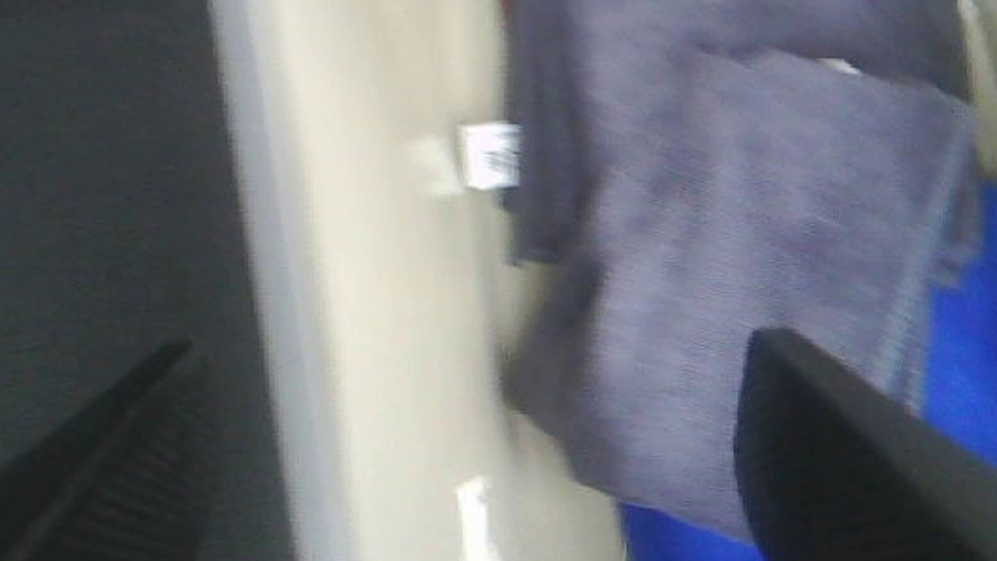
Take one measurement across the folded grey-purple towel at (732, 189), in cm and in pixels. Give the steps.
Real size ≈ 17.2 cm
Edges: (516, 189), (977, 189)
Apparent size = 977 - 516 = 461 px
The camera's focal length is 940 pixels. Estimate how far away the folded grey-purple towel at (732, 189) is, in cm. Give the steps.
Depth = focal length · real size / apparent size = 940 · 17.2 / 461 = 35.1 cm
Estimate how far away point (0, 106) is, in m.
0.454
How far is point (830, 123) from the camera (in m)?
0.361
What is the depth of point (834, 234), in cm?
35.1
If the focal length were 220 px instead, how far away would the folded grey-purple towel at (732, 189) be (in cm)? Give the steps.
Depth = focal length · real size / apparent size = 220 · 17.2 / 461 = 8.2 cm
